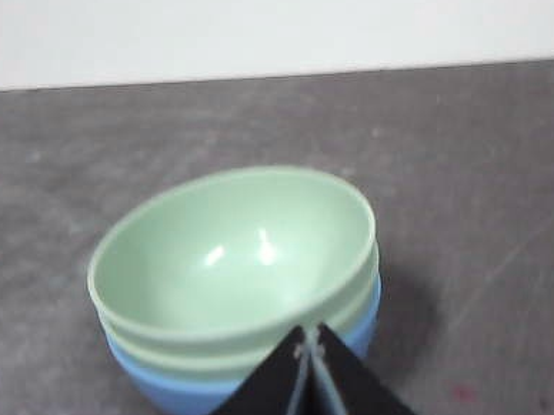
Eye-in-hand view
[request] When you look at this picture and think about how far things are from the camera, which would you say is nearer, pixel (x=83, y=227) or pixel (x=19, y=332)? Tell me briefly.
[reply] Should be pixel (x=19, y=332).
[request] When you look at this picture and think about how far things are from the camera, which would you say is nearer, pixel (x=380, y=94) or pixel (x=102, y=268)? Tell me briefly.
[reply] Should be pixel (x=102, y=268).
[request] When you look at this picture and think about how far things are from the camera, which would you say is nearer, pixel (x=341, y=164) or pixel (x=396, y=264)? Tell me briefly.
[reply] Should be pixel (x=396, y=264).
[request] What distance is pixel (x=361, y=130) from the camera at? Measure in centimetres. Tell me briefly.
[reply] Looks like 61.9 centimetres.
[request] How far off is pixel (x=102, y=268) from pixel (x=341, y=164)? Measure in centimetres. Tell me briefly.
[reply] Best guess: 29.7 centimetres.
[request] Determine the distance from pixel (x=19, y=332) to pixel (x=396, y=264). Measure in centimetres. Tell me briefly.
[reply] Looks like 24.4 centimetres.
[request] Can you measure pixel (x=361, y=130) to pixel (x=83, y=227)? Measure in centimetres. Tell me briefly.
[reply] I get 27.0 centimetres.
